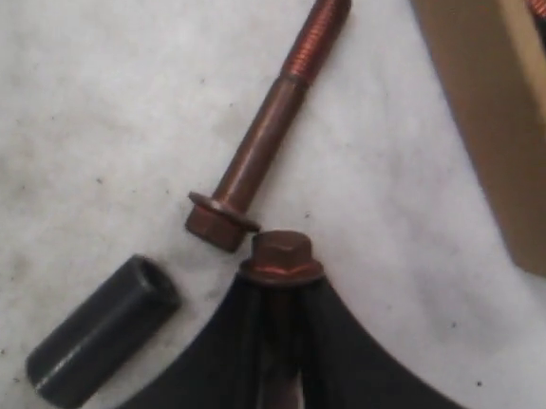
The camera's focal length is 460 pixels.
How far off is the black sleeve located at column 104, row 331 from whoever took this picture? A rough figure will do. 4 in
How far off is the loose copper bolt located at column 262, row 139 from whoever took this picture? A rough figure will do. 5 in
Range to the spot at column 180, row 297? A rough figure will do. 5 in
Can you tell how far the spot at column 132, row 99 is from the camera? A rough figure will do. 5 in
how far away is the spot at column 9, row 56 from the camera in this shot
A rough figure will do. 5 in
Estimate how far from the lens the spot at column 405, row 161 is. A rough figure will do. 5 in
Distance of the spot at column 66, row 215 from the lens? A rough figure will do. 5 in
